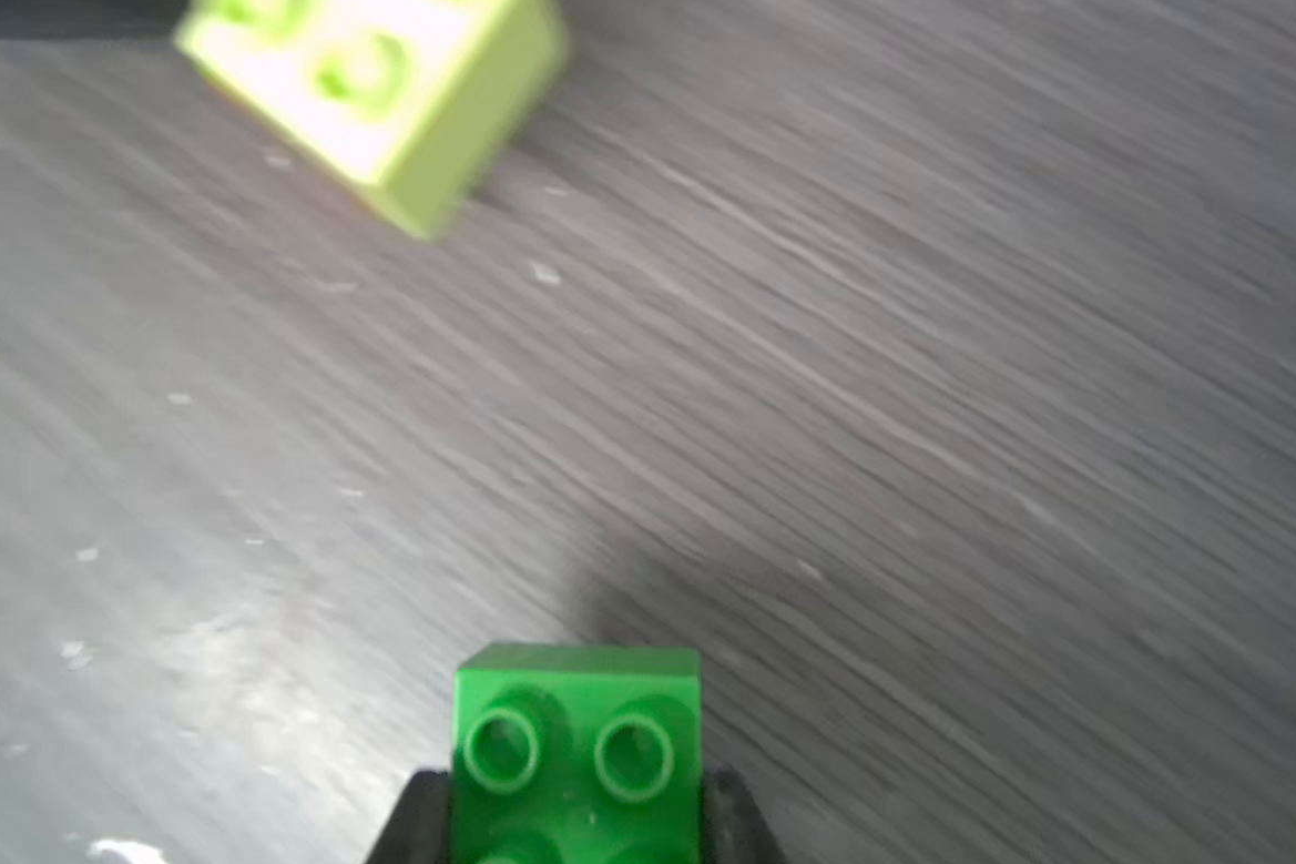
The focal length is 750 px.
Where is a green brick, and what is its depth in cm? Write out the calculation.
Location: (579, 723)
Opposite edges: (452, 808), (700, 810)
Span in the image = sqrt((700 - 452)^2 + (810 - 808)^2) = 248 px
True span: about 2.9 cm
Distance from the camera = focal length * true span / span in the image = 750 * 2.9 / 248 = 8.8 cm
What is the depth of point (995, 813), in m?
0.115
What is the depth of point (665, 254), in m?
0.133
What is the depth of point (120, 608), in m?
0.141
